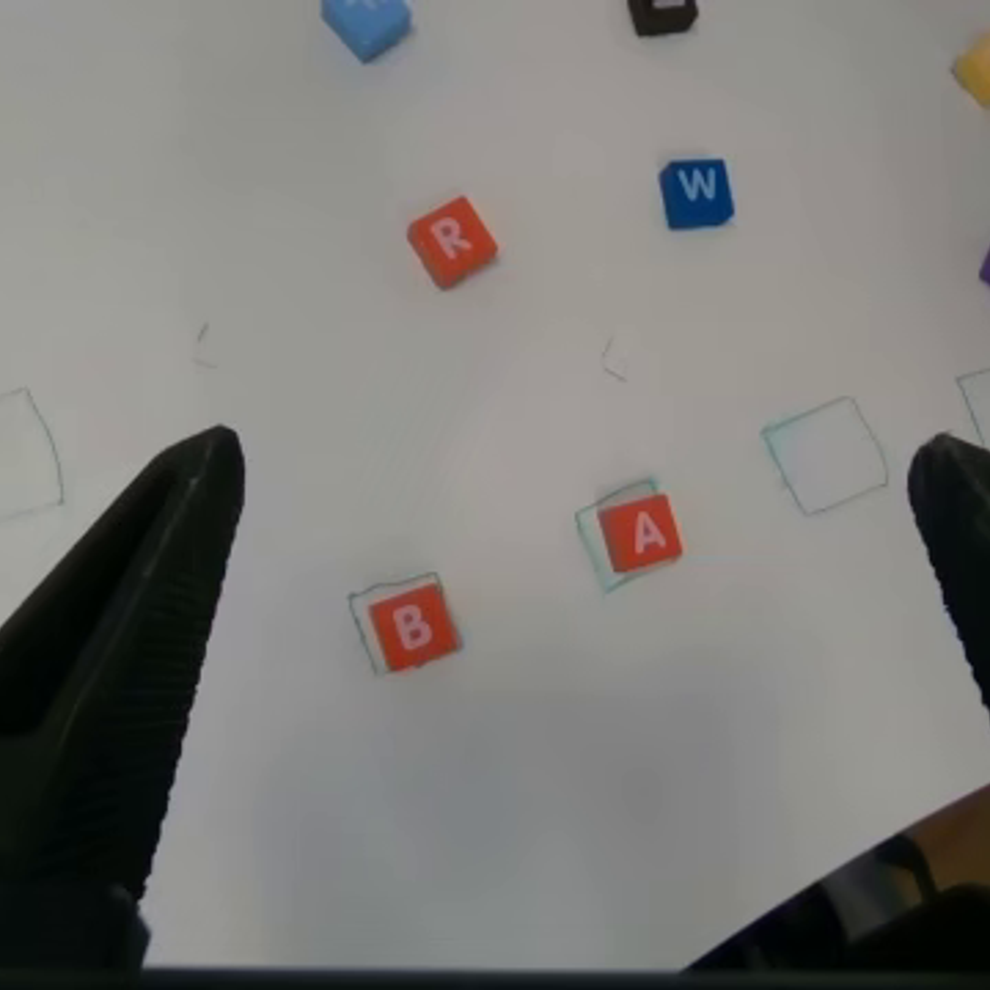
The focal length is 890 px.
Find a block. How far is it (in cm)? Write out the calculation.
Location: (452, 243)
Opposite edges: (435, 213), (472, 274)
Size in pixels = √((472 − 435)² + (274 − 213)²) = 71 px
Real size ≈ 3.2 cm
Distance from the camera = focal length × real size / size in pixels = 890 × 3.2 / 71 = 40.1 cm
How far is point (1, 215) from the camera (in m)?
0.370
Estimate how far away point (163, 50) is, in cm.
39.4
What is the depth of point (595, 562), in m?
0.413
